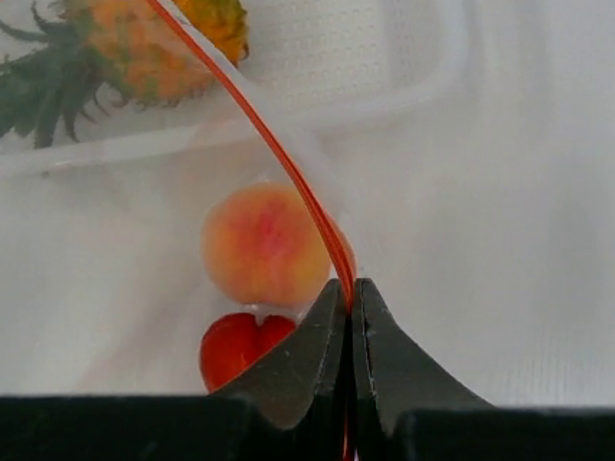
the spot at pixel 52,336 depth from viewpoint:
15.8 in
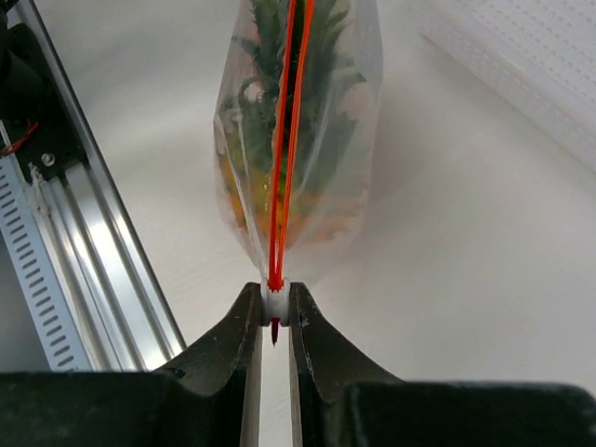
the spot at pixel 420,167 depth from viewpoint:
16.0 in
